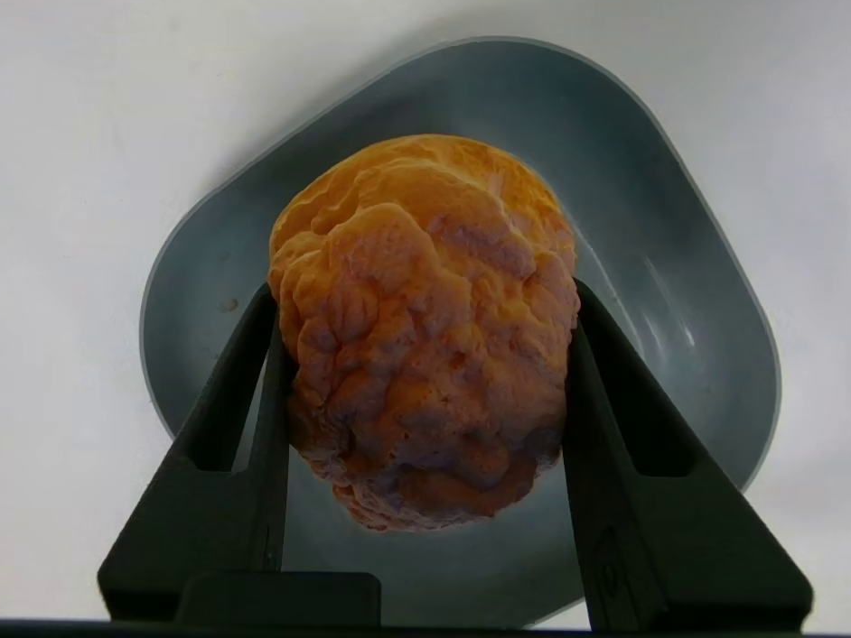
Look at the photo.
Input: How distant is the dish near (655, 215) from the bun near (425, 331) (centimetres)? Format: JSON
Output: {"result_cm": 8.8}
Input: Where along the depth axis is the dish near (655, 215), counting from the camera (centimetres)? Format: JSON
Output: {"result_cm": 14.8}
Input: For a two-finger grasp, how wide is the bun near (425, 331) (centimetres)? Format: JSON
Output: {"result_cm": 5.2}
